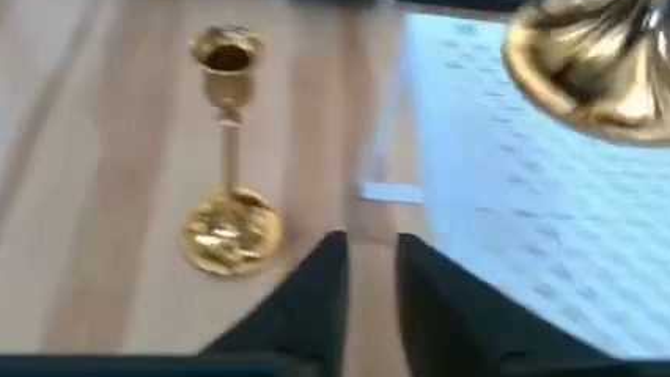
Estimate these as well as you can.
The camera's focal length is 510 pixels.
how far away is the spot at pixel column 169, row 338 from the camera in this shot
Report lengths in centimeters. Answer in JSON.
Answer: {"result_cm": 30.3}
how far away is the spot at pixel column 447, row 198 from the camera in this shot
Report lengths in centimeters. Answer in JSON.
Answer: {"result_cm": 19.8}
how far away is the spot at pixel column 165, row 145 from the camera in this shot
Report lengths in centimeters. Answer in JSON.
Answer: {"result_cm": 38.1}
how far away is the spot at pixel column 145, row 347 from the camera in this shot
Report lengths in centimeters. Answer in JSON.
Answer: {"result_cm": 29.8}
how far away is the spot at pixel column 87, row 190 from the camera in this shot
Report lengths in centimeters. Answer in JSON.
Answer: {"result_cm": 34.8}
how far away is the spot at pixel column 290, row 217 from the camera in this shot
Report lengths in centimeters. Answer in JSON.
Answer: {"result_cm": 36.3}
